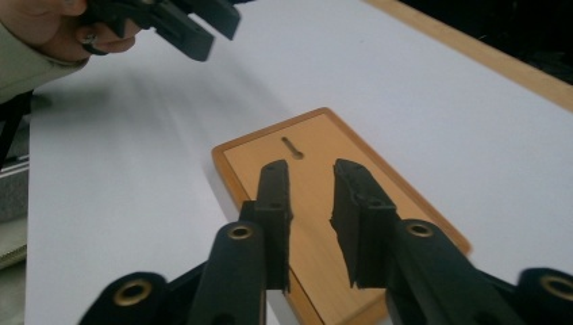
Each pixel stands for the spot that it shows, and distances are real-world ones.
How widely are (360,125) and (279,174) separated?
221 mm

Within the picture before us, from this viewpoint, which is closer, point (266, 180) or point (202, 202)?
point (266, 180)

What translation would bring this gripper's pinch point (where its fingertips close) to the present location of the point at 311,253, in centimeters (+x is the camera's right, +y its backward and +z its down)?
(0.8, -8.0, 5.3)

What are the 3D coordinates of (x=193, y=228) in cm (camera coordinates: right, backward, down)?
(-7.0, -22.4, 5.0)

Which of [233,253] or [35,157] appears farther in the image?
[35,157]

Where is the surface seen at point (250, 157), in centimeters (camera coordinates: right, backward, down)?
(-2.9, -24.5, -0.4)

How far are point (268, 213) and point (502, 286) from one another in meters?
0.05

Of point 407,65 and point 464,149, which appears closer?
point 464,149

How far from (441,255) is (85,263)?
231 millimetres

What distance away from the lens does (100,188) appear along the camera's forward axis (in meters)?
0.24

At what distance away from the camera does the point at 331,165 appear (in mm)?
240

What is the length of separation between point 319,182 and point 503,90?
270mm

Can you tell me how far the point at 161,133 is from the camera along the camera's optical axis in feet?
0.95

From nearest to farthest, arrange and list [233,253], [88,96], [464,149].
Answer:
[233,253]
[464,149]
[88,96]

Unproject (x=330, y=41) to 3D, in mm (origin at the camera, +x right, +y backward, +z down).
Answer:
(62, -409, -168)

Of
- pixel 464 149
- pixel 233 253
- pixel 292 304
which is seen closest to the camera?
pixel 233 253

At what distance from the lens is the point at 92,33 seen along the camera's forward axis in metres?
0.24

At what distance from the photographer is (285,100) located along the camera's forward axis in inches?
12.73

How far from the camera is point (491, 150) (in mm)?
275

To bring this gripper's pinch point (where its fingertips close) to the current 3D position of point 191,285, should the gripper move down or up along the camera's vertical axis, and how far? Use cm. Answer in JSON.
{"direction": "down", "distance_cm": 2.0}

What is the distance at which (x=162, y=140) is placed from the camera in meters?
0.28

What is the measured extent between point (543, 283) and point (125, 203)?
0.837 ft

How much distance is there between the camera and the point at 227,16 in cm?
24.4

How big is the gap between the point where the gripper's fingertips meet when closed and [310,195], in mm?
111

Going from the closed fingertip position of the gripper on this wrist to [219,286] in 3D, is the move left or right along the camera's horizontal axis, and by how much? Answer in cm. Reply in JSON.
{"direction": "left", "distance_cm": 2.1}

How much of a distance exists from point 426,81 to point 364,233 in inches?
12.99

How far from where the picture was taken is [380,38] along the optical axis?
1.365 ft
